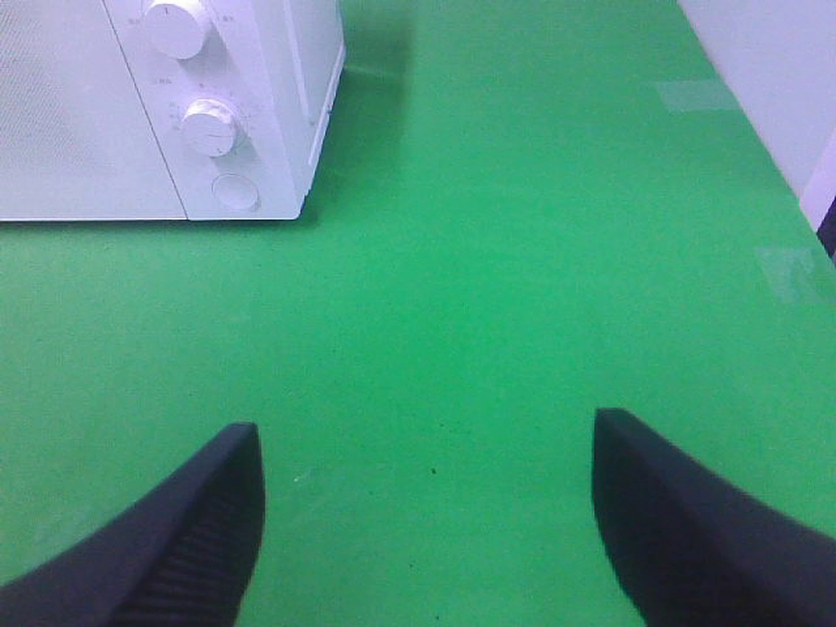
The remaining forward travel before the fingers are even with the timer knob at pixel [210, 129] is 36.3 centimeters.
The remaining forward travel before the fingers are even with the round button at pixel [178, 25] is 33.1 centimeters.
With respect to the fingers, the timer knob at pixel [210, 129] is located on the left.
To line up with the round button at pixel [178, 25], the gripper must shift left.
